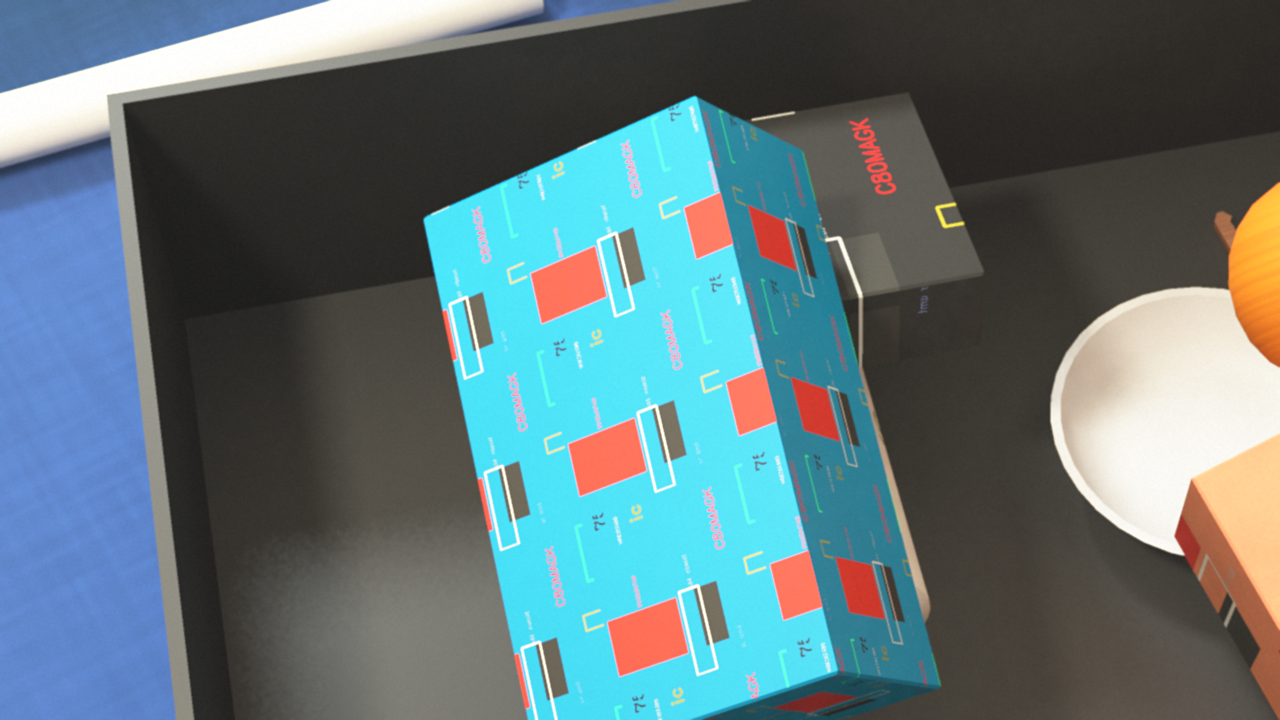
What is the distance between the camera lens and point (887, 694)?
0.73 meters

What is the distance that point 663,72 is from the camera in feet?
2.81

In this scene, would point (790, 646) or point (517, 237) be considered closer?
point (790, 646)

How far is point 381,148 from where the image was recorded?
860mm

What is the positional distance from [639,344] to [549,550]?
61 millimetres

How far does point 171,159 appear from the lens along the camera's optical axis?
2.770ft

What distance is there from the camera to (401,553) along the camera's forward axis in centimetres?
86.5

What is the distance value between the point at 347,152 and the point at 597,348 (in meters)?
0.16

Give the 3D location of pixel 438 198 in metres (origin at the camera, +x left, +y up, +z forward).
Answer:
(0.066, 0.053, 0.888)

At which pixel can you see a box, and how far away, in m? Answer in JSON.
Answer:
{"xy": [676, 434], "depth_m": 0.723}

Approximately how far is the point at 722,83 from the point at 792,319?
14.8 cm

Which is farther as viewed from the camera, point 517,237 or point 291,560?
point 291,560

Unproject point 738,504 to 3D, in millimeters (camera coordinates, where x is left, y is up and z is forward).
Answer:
(-26, -38, 710)

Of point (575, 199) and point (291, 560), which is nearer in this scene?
point (575, 199)

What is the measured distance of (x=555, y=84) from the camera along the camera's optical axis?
2.790 ft

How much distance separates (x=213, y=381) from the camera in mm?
902

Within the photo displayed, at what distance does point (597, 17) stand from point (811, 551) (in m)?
0.21

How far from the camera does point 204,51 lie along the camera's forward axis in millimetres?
950
